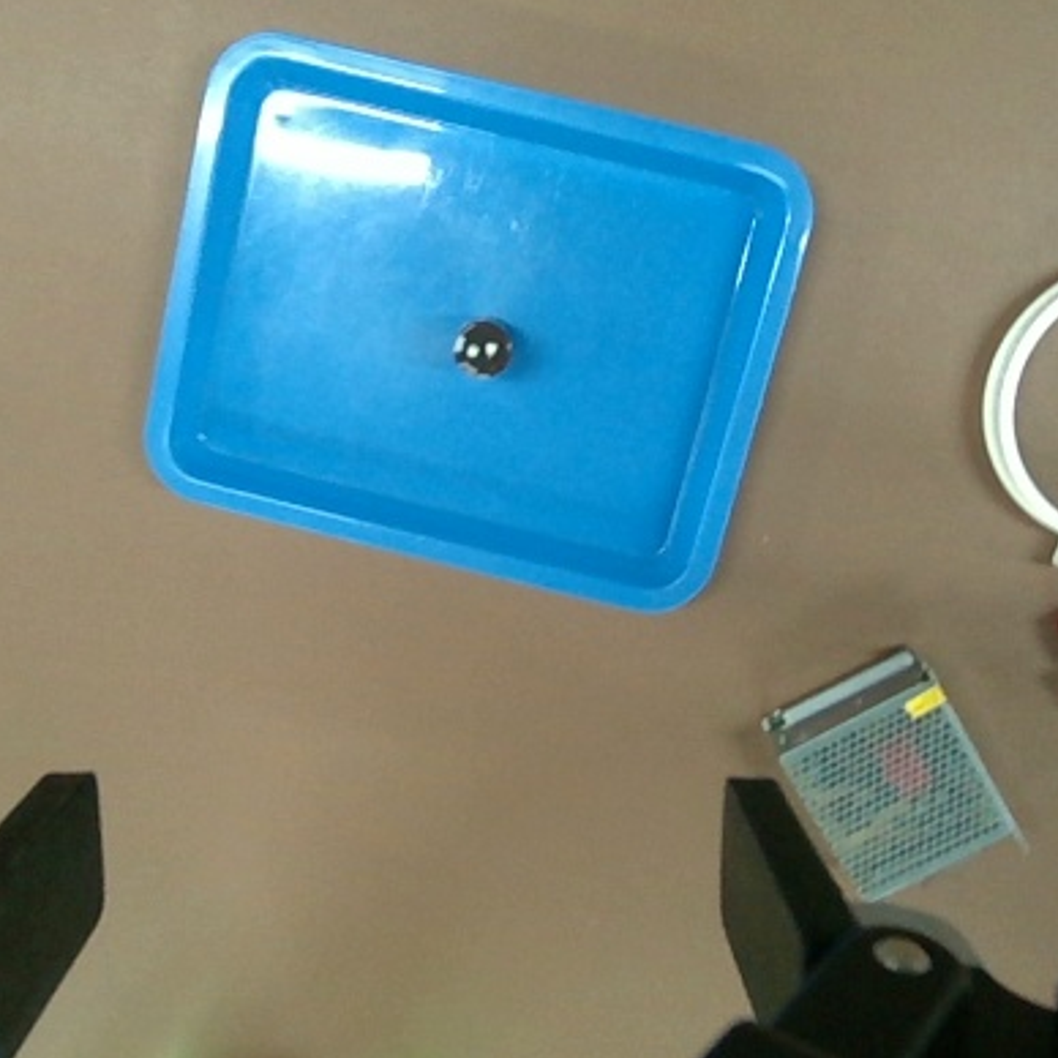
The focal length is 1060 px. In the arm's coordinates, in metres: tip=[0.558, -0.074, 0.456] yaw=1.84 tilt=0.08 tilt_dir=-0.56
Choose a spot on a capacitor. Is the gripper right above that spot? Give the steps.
Capacitor: pixel (484, 344)
Spot straight below the gripper: (505, 432)
Gap right in the picture: about -0.009 m
Gap up in the picture: about 0.054 m
Picture right, in the arm's axes = (cos(yaw), sin(yaw)) = (cos(1.84), sin(1.84)) = (-0.266, 0.964)
Picture up, in the arm's axes = (-sin(yaw), cos(yaw)) = (-0.964, -0.266)
Move = gap right * picture right + gap up * picture up = -0.009 * (-0.266, 0.964) + 0.054 * (-0.964, -0.266) = (-0.050, -0.023) m
New position = tip + move = (0.558, -0.074) + (-0.050, -0.023) = (0.508, -0.097) m
Length of the move = sqrt((-0.050)^2 + (-0.023)^2) = 0.055 m
Lined up (within 0.02 m)? 0.055 >= 0.02, so no
